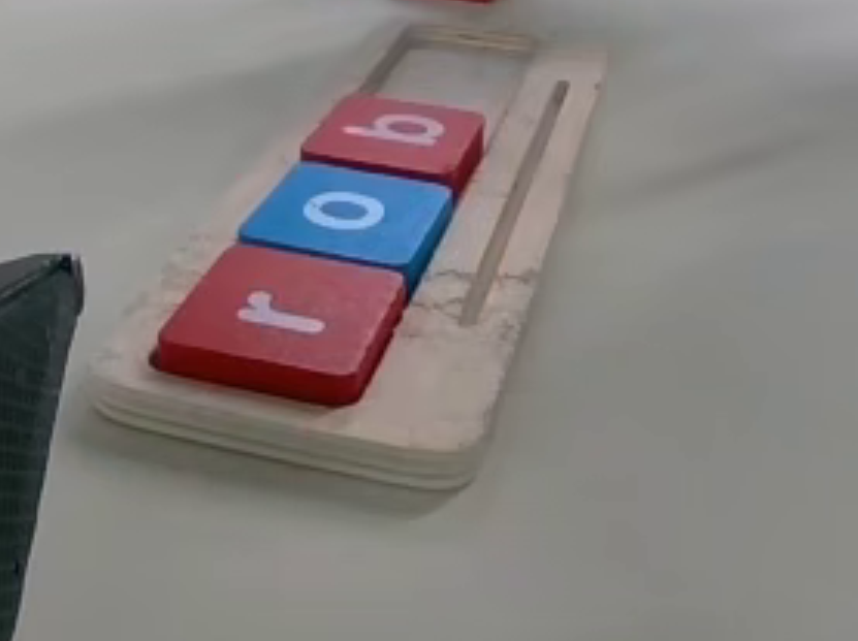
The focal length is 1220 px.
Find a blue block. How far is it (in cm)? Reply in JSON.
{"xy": [351, 215], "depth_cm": 22.6}
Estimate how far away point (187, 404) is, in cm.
18.5
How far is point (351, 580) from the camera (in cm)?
16.3
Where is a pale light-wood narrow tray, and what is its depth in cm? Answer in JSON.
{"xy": [419, 425], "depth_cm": 17.9}
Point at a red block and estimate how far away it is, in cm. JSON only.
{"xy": [280, 323], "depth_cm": 19.4}
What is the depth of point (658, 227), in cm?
25.4
